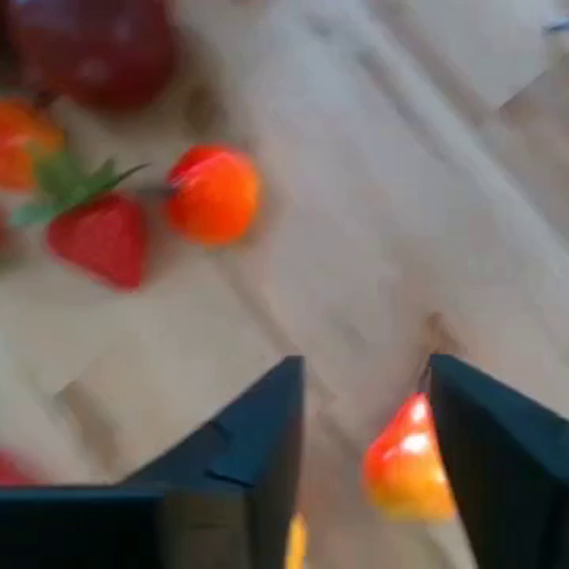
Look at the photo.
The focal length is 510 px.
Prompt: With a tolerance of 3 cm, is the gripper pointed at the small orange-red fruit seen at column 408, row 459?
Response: No.

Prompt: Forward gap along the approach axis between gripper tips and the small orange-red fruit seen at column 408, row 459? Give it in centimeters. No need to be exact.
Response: 2 cm.

